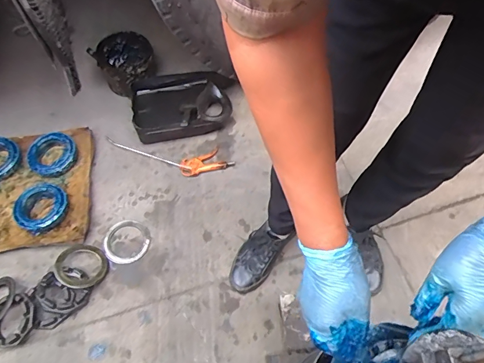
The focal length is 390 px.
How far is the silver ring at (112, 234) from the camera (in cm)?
105.0
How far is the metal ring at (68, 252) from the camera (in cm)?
99.3
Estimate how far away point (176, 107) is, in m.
1.201
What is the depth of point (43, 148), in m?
1.124
